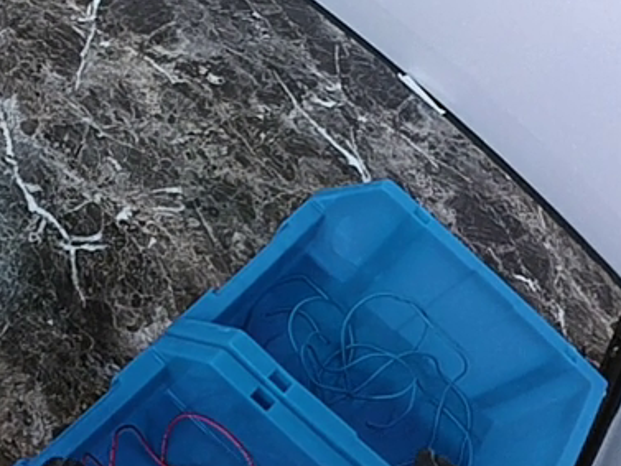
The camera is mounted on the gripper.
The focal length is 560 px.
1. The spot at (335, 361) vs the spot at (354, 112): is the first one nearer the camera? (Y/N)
Y
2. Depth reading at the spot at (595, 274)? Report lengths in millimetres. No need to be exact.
Somewhere near 538 mm.
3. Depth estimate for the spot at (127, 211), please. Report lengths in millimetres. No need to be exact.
Looks like 409 mm.
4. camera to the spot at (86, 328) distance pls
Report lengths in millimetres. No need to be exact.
358 mm from the camera.
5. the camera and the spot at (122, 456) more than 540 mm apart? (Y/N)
N
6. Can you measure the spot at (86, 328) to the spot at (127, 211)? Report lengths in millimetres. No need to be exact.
Somewhere around 97 mm.
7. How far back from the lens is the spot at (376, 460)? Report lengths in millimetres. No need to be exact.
Somewhere near 262 mm.
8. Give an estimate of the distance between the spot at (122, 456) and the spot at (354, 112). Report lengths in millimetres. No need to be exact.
About 365 mm, straight-line.
